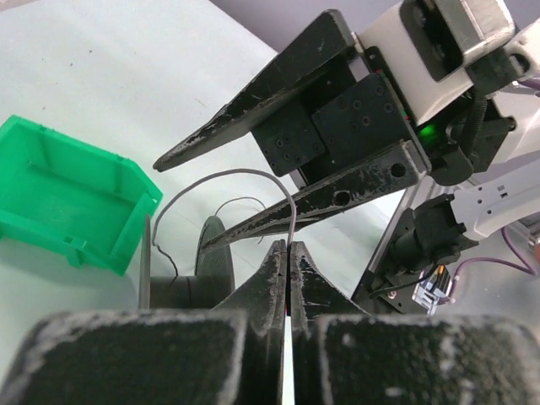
<question>Give a pixel on the dark spool, and its distance along the optical axis in millimeters.</question>
<answer>(187, 279), 344 millimeters</answer>
<question>The surface at (298, 19) — depth? Reply in plain English.</question>
<answer>Seen from the camera, the surface at (298, 19) lies at a depth of 767 millimeters.</answer>
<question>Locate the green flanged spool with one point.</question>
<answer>I can't find the green flanged spool in this picture.</answer>
<question>How much distance separates the camera from the surface at (261, 191)? Reply in plain English.</question>
<answer>The depth of the surface at (261, 191) is 581 millimeters.</answer>
